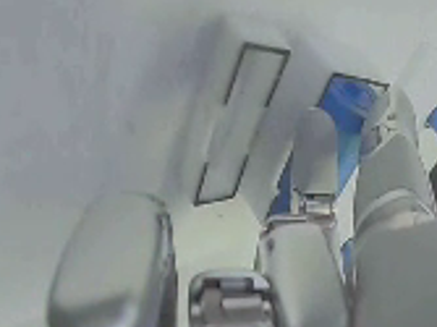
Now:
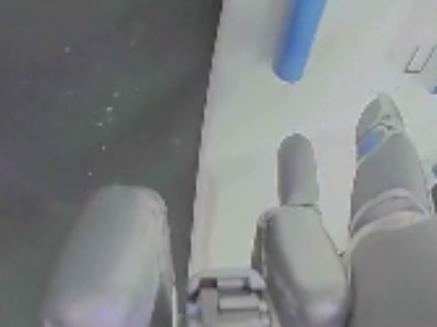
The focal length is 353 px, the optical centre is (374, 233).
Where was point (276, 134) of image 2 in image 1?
[16, 314]
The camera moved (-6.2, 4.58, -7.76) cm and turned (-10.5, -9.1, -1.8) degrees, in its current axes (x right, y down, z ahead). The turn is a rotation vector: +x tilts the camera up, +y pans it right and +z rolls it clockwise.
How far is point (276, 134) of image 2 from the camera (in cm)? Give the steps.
Same point in image 1: (16, 314)
Lens distortion: too large to triangulate
Depth ≈ 18.9 cm
